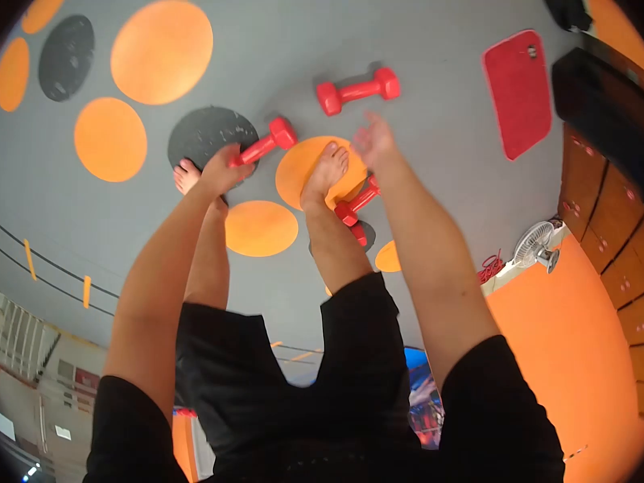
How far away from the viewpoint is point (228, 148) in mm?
447

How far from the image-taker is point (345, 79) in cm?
55.1

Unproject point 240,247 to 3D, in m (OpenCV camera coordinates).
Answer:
(-0.321, 0.025, 0.937)

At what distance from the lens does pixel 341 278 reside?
0.543m

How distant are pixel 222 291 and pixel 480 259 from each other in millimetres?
1573

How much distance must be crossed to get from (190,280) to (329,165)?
19.63 inches

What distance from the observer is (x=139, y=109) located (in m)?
0.484

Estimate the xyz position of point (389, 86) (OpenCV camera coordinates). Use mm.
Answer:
(165, -380, 501)

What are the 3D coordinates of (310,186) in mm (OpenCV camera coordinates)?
(-33, -165, 737)

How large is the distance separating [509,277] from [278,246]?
188.6 cm

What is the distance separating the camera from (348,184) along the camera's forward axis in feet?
2.833

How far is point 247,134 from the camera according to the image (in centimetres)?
62.3

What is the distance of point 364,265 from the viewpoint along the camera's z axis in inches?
21.69

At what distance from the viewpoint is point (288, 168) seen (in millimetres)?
728

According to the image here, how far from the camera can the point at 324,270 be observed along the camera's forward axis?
1.898ft

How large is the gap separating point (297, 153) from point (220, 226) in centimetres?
30.7
